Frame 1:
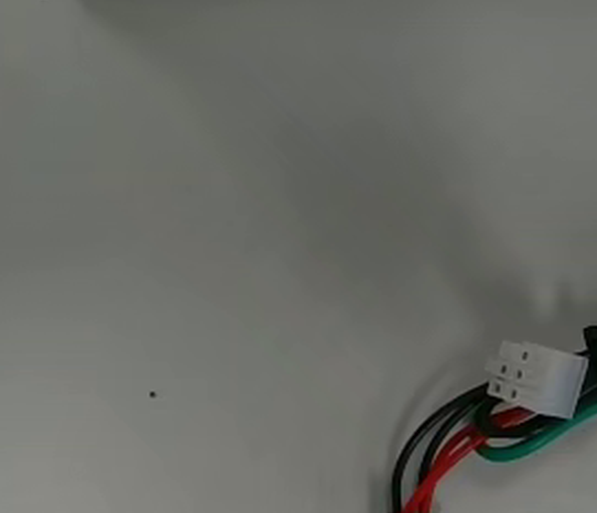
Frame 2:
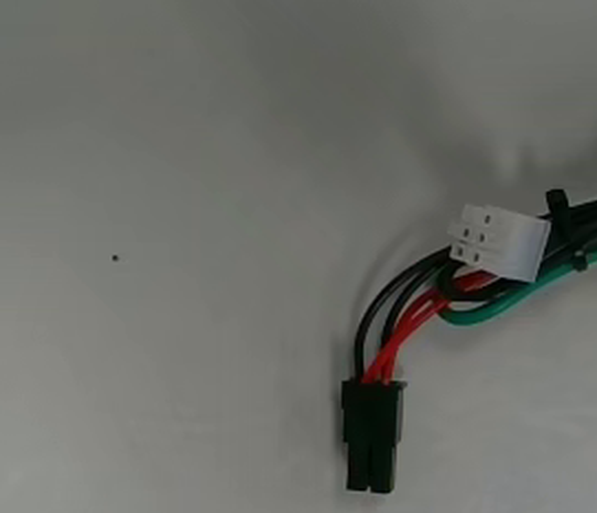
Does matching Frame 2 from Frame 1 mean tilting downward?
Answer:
yes
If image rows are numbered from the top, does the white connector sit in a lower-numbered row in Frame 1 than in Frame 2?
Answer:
no
